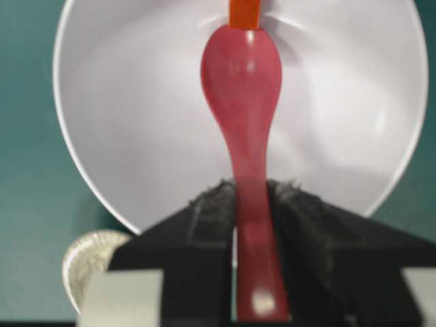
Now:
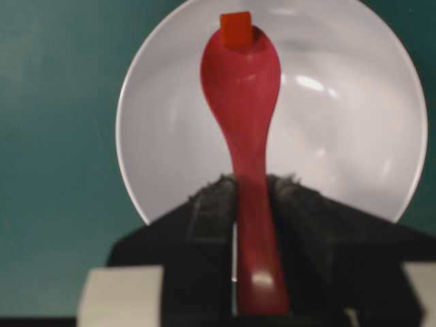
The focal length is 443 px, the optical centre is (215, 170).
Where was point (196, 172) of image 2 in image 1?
[160, 131]
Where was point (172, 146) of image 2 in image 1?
[130, 104]
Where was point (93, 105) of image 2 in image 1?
[40, 49]
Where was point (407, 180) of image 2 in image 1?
[397, 153]
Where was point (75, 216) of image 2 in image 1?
[34, 174]
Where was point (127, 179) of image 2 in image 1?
[73, 153]
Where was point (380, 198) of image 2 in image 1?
[366, 169]
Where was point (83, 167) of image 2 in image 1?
[36, 120]
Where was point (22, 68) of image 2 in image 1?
out of view
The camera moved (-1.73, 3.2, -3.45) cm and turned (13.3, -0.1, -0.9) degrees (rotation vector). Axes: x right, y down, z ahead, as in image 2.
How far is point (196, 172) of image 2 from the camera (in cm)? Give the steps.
Same point in image 1: (160, 131)
Lens distortion: small
Without the rotation = (160, 131) rotated by (-13.3, 0.1, 0.9) degrees = (160, 234)
Parallax in y = 234 − 172 = 62 px
Pixels from centre = 234 − 170 = 64 px
Depth = (focal length × move down − pixels from centre × move ahead) ÷ parallax = (443 × 3.2 − 64 × (-3.45)) ÷ 62 = (1417.6 − (-220.8)) ÷ 62 = 1638.4 ÷ 62 = 26.4 cm
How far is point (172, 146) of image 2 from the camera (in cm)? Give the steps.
Same point in image 1: (130, 104)
Lens distortion: small
Without the rotation = (130, 104) rotated by (-13.3, 0.1, 0.9) degrees = (132, 206)
Parallax in y = 206 − 146 = 60 px
Pixels from centre = 206 − 170 = 36 px
Depth = (focal length × move down − pixels from centre × move ahead) ÷ parallax = (443 × 3.2 − 36 × (-3.45)) ÷ 60 = (1417.6 − (-124.2)) ÷ 60 = 1541.8 ÷ 60 = 25.7 cm
